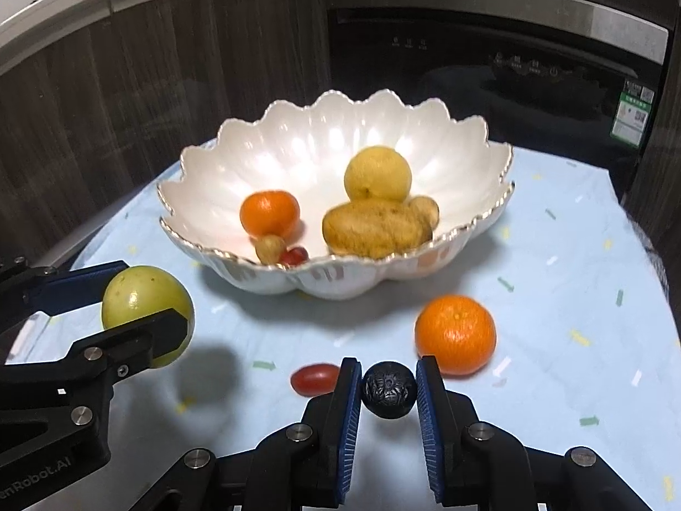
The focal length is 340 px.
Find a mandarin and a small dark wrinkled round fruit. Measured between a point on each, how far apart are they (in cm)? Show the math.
Mandarin: pixel (454, 329), depth ≈ 17.1 cm
Small dark wrinkled round fruit: pixel (389, 384), depth ≈ 11.3 cm
Offset across the image ≈ 3.5 cm
Depth offset = 17.1 - 11.3 = 5.8 cm
Straight-line distance = √(offset across the image² + depth offset²) = √(3.5² + 5.8²) = 6.8 cm
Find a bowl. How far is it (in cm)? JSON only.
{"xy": [298, 150], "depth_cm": 33.8}
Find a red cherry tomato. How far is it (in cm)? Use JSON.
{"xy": [316, 379], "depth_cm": 17.3}
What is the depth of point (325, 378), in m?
0.17
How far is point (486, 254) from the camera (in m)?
0.26
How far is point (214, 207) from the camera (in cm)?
26.6
